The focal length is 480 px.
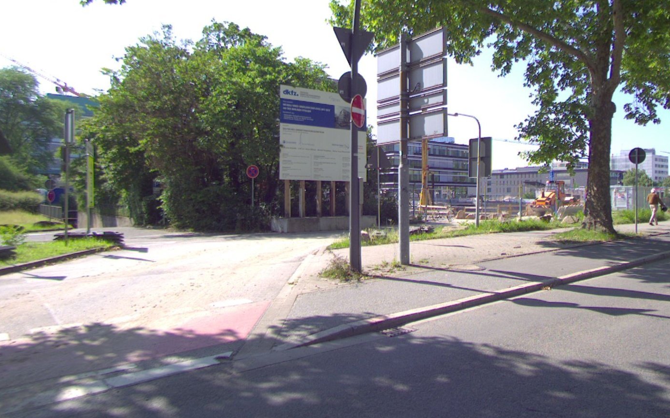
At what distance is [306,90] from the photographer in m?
22.7

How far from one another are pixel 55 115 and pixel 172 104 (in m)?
66.2

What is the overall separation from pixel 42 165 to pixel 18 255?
82367mm

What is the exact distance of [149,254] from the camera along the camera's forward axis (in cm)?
1164

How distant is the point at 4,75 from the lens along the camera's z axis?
77.2 m

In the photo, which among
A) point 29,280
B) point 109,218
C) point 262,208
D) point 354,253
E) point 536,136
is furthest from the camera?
point 109,218

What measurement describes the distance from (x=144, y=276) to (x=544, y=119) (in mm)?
12407

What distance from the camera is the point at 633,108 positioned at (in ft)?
75.9

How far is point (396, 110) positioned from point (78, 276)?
6.85 m

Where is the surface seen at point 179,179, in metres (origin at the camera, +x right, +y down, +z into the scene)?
(-8.14, -1.48, 25.44)

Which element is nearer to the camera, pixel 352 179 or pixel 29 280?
pixel 29 280

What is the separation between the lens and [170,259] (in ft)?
35.4

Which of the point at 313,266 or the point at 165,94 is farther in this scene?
the point at 165,94

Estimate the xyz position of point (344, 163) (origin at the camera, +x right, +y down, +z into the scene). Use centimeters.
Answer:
(49, -224, 2403)

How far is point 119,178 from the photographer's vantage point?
34685mm

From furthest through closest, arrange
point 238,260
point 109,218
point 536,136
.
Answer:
point 109,218, point 536,136, point 238,260

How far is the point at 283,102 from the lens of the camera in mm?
22153

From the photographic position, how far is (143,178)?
31.6 meters

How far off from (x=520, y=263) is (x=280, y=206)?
49.8 ft

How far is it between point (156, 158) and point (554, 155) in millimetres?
21578

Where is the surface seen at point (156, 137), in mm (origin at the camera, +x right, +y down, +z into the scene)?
(-8932, -3500, 24367)

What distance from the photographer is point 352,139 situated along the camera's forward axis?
2431 centimetres

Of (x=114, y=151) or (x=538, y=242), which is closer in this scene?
(x=538, y=242)
